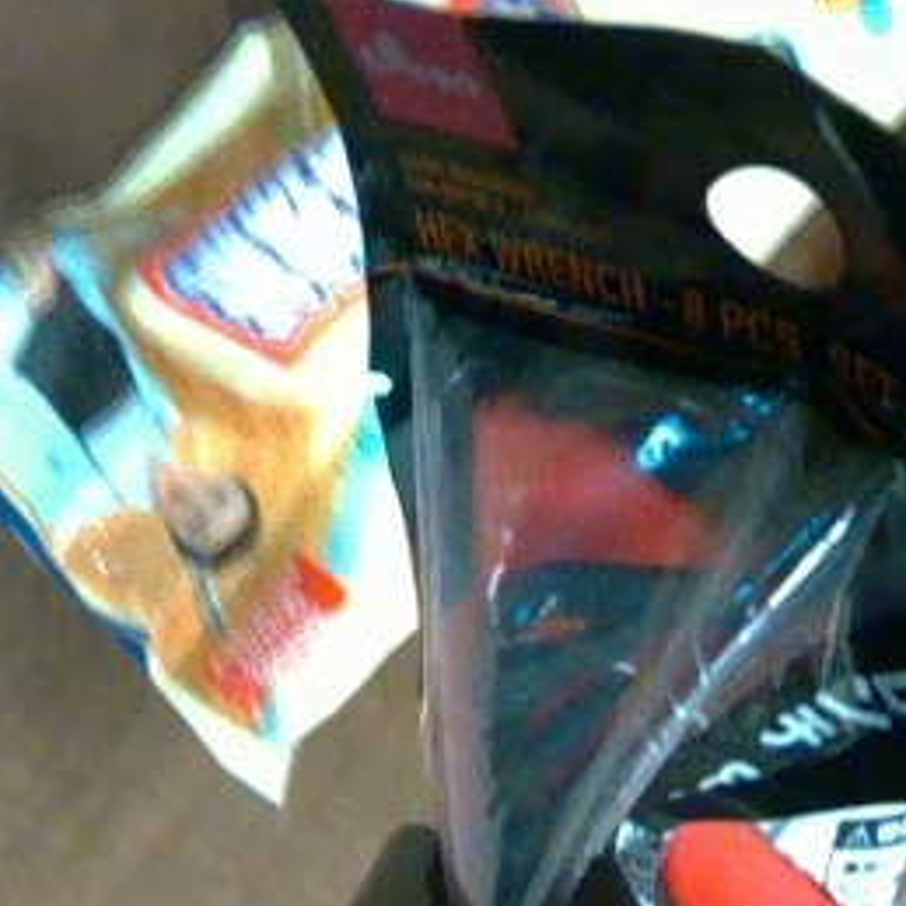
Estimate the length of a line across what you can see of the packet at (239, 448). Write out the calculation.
Actual span ≈ 10.3 cm
Endpoints: (85, 201), (375, 667)
Apparent span = √((375 − 85)² + (667 − 201)²) = 549 px
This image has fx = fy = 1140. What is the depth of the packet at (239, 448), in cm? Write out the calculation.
Distance = focal length × actual span ÷ apparent span = 1140 × 10.3 ÷ 549 = 21.4 cm
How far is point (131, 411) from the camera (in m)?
0.208
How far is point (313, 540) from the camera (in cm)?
21.5
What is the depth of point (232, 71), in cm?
24.6
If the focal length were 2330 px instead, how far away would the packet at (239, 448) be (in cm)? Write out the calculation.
Distance = focal length × actual span ÷ apparent span = 2330 × 10.3 ÷ 549 = 43.7 cm
